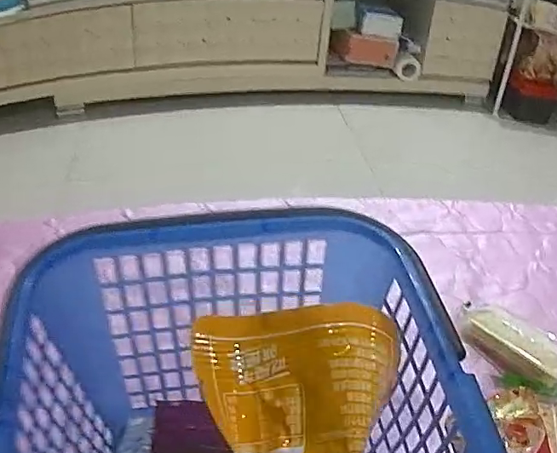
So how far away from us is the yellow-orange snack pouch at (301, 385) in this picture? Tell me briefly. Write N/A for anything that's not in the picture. 4.4 inches or so.
